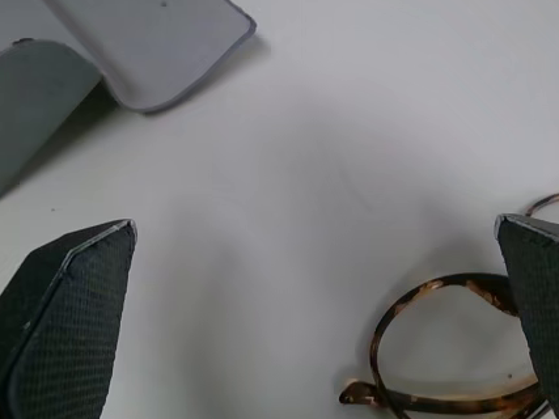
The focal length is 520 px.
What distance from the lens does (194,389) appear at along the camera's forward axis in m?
0.126

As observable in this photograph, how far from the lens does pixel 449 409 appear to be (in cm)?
13.5

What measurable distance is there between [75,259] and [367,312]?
0.095m

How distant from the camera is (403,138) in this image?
18.1cm

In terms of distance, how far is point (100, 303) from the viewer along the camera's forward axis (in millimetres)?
82

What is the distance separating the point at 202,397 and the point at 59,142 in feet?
0.306

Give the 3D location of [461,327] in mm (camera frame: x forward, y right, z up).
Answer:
(147, 51, -33)

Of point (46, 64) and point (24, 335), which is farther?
point (46, 64)

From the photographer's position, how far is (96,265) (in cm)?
8.0

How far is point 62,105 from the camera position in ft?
0.497

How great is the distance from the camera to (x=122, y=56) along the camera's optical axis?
0.607 feet

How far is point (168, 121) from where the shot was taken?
0.567ft

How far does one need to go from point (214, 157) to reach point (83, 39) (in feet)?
0.231

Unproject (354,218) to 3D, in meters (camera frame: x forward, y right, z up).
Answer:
(0.162, 0.023, -0.003)

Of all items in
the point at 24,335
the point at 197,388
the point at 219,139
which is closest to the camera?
the point at 24,335

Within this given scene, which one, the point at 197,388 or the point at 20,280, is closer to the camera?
the point at 20,280

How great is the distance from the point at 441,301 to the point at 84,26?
0.158 metres
